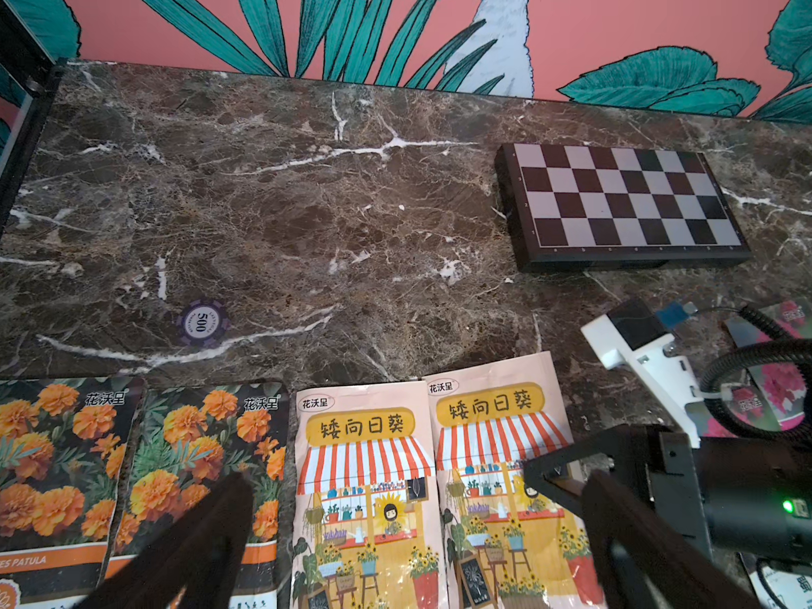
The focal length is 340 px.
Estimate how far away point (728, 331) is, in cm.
38.2
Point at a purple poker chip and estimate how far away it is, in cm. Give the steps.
Location: (205, 322)
Endpoints: (196, 299), (209, 346)
Apparent size = √((209 − 196)² + (346 − 299)²) = 49 px
Physical size ≈ 4.1 cm
Depth = focal length × physical size ÷ apparent size = 340 × 4.1 ÷ 49 = 28.4 cm
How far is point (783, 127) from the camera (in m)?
0.543
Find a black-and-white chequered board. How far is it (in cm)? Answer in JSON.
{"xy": [614, 208], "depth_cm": 38.2}
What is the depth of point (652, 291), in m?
0.386
